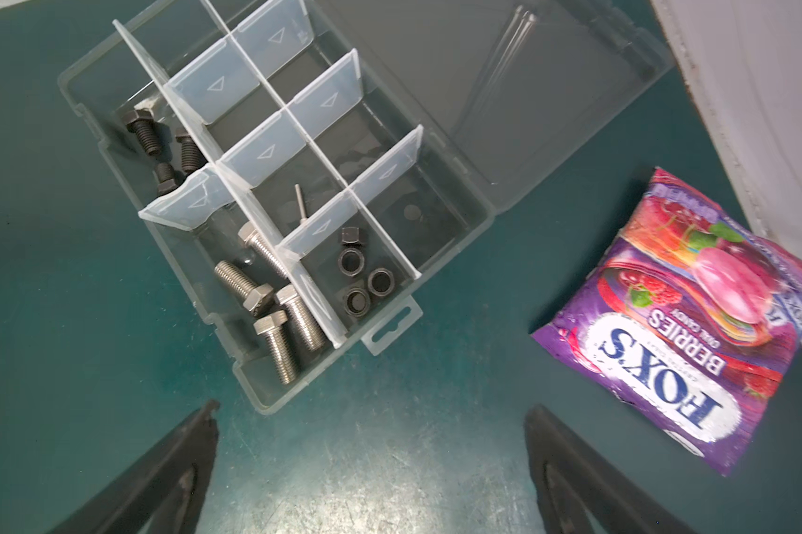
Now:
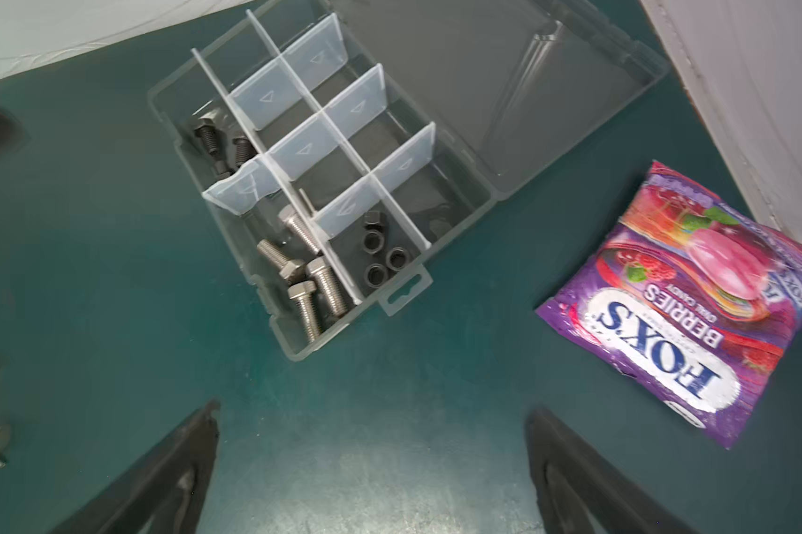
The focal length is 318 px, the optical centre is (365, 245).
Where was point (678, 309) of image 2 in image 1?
[682, 335]
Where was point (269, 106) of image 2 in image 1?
[220, 96]
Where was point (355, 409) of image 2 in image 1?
[337, 451]
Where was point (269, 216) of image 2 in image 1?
[227, 230]
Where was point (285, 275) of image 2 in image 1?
[250, 306]
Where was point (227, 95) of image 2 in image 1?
[164, 84]
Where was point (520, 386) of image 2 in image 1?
[515, 416]
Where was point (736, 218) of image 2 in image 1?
[741, 234]
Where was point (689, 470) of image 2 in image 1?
[683, 494]
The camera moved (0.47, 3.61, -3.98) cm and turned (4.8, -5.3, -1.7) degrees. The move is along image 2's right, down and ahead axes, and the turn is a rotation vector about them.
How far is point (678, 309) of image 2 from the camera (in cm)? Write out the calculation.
Match in image 1: (682, 335)
Lens distortion: small
Corrected for the turn = (682, 335) rotated by (-4.8, 5.3, 1.7) degrees = (755, 388)
Parallax in y = 388 - 309 = 79 px
Pixels from centre = 388 - 245 = 143 px
Depth = (focal length * move down - pixels from centre * move ahead) / parallax = (318 * 3.61 - 143 * (-3.98)) / 79 = (1147.98 - (-569.14)) / 79 = 1717.12 / 79 = 21.7 cm
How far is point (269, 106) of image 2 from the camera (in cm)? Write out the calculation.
Match in image 1: (220, 96)
Lens distortion: small, but non-square pixels can throw off triangulation
Depth by eye ≈ 33.4 cm
